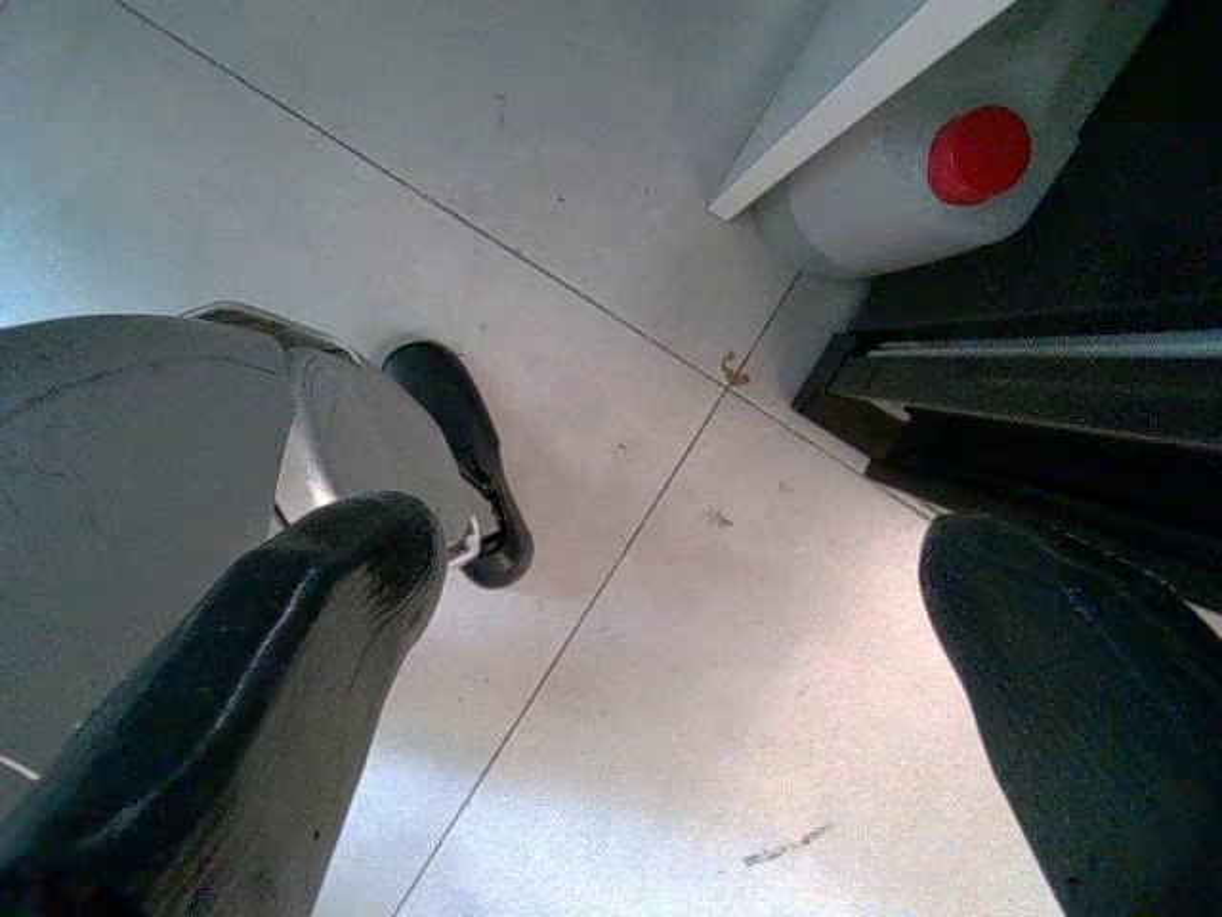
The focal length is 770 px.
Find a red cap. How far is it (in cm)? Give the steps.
Pixel: (978, 157)
Endpoints: (958, 118), (998, 196)
Size in pixels = sqrt((998 - 958)^2 + (196 - 118)^2) = 88 px
True size ≈ 4.5 cm
Depth = focal length * true size / size in pixels = 770 * 4.5 / 88 = 39.4 cm
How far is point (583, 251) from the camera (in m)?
0.592
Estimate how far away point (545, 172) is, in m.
0.582
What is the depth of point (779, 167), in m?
0.454
